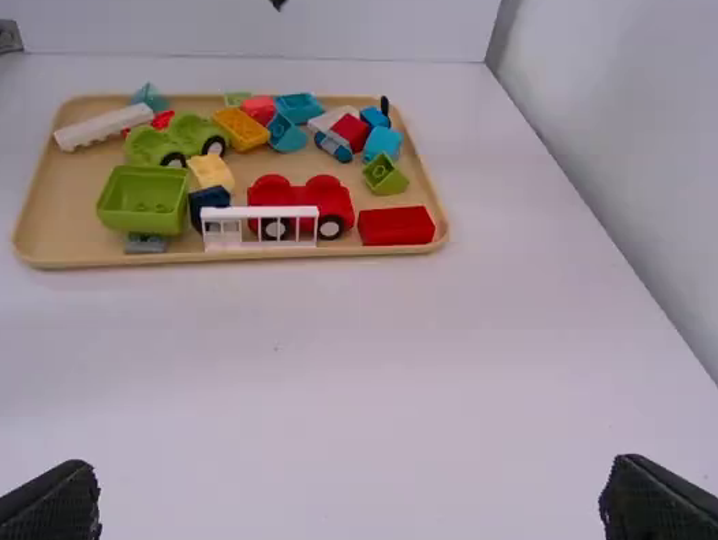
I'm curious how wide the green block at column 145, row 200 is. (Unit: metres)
~0.07 metres
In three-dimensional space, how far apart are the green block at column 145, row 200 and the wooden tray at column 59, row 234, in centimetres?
~8 centimetres
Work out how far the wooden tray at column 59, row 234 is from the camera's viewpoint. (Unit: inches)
~18 inches
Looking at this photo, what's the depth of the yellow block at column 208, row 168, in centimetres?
~51 centimetres
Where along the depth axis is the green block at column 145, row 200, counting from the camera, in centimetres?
~46 centimetres
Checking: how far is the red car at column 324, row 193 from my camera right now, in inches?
~19 inches
